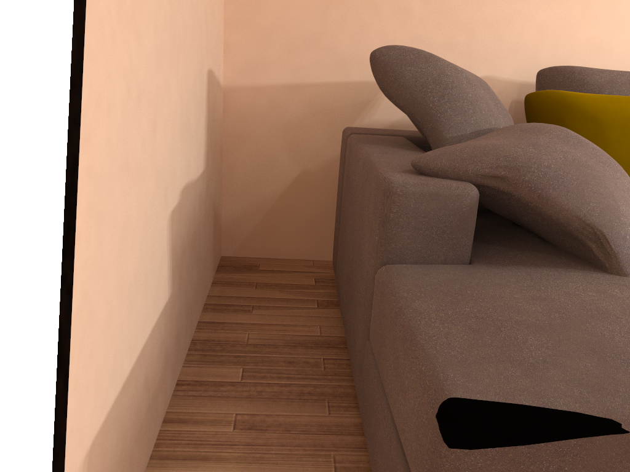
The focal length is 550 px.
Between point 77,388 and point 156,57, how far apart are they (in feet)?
2.67

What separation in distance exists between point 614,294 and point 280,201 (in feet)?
6.22

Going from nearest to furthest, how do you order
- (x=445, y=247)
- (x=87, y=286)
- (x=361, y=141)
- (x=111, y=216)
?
(x=87, y=286), (x=111, y=216), (x=445, y=247), (x=361, y=141)

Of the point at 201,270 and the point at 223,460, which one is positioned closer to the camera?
the point at 223,460

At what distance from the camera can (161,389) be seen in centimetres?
157

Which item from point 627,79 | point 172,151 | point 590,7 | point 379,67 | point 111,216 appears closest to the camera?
point 111,216

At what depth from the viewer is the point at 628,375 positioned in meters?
0.94

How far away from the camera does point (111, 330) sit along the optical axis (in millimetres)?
1073

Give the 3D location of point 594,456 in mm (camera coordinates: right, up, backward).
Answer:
(450, -355, -878)

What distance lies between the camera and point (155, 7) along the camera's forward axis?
4.29ft

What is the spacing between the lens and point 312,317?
2.32 metres

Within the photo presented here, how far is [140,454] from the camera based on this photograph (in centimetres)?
136

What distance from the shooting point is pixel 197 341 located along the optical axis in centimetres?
207

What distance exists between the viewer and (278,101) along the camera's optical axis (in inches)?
107

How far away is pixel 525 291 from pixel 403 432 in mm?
440

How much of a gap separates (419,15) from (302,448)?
6.76 feet

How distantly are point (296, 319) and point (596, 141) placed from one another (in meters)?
1.39

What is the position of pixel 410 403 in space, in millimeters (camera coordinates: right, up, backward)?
(177, -312, -1016)

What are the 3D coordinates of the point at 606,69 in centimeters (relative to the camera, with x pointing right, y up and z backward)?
(132, 76, -248)

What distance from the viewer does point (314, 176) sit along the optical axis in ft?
9.35

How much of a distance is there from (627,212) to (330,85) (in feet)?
5.35

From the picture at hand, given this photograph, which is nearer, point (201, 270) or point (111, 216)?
point (111, 216)

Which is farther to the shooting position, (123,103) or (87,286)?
(123,103)
